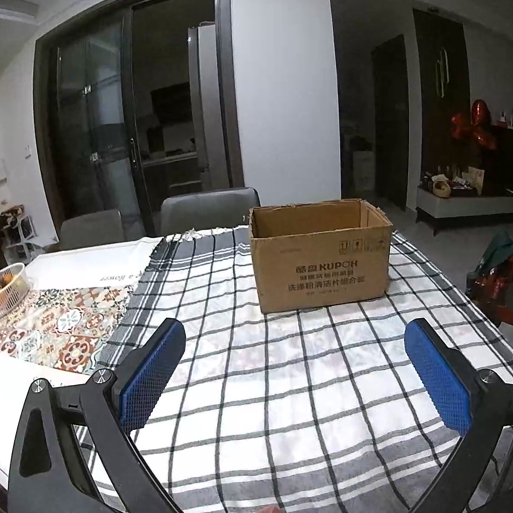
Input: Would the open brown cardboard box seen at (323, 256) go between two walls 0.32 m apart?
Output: Yes
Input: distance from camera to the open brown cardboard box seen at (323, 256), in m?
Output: 0.422 m
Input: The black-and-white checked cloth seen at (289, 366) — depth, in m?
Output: 0.359 m
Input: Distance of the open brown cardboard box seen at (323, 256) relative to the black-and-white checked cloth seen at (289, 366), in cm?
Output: 17.9 cm
